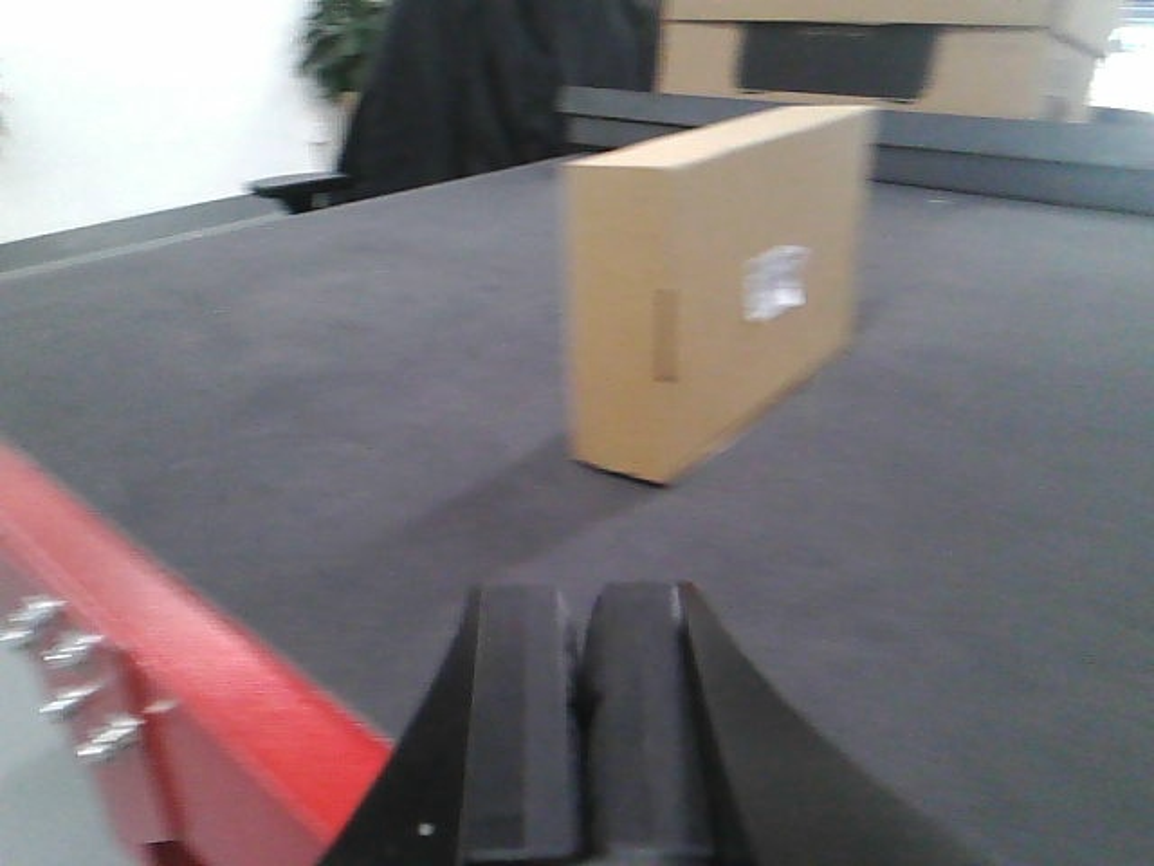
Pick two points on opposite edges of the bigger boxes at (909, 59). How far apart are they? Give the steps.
True span ≈ 51.7 cm
Endpoints: (662, 59), (1095, 59)
Apparent span = 1095 − 662 = 433 px
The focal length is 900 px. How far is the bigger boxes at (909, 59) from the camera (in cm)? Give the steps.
Depth = focal length × true span ÷ apparent span = 900 × 51.7 ÷ 433 = 107.5 cm
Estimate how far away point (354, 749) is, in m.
0.30
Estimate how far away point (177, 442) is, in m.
0.48
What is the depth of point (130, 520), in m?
0.42
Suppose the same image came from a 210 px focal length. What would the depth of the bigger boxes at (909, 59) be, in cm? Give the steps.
Depth = focal length × true span ÷ apparent span = 210 × 51.7 ÷ 433 = 25.1 cm
